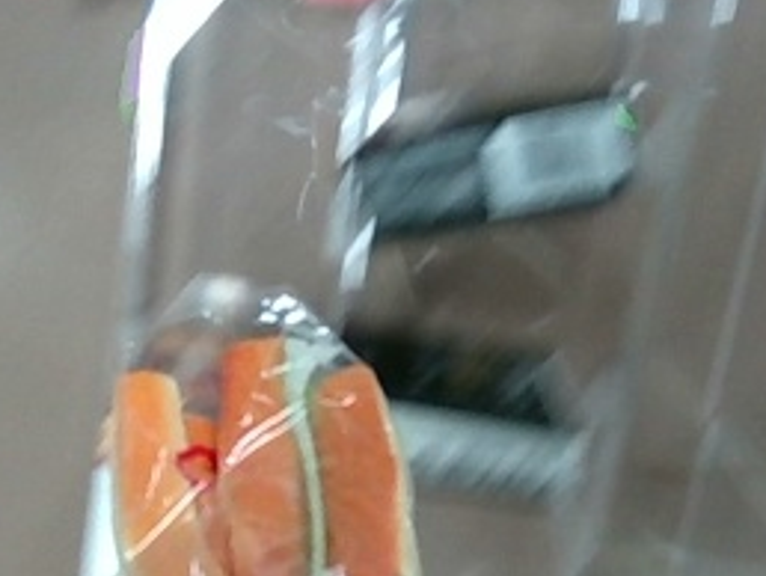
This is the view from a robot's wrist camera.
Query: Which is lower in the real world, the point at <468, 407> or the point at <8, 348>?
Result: point at <8, 348>
